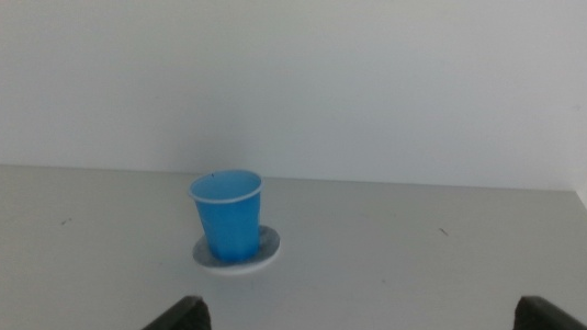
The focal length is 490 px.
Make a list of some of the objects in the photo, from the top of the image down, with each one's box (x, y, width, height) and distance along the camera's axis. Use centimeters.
1. blue plastic cup: [189, 170, 74, 92]; 45.1 cm
2. round silver coaster: [193, 225, 87, 51]; 51.2 cm

